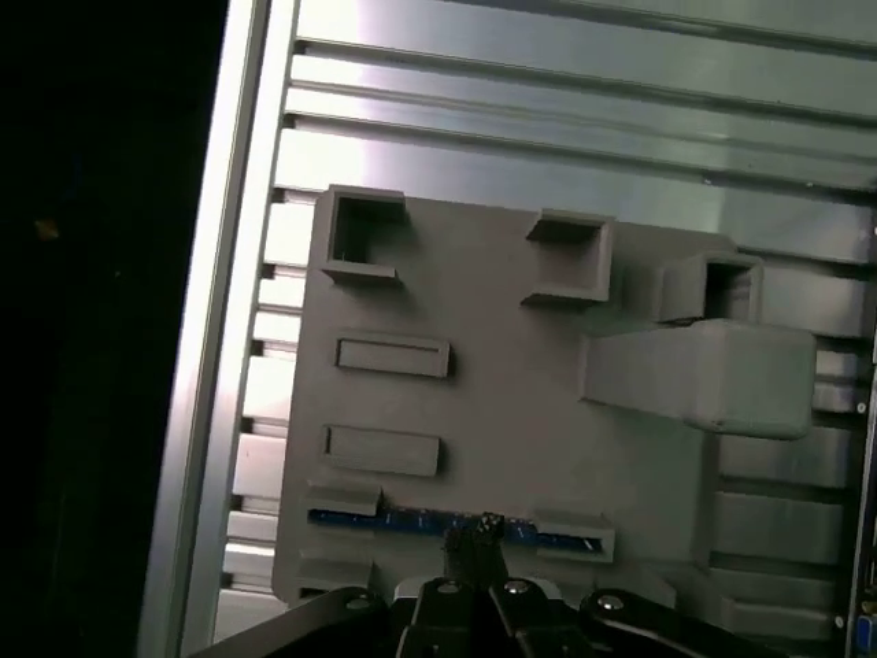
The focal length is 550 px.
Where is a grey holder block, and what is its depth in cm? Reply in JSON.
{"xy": [720, 376], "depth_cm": 13.5}
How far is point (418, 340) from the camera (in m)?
0.260
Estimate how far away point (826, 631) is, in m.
0.277
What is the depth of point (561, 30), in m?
0.285
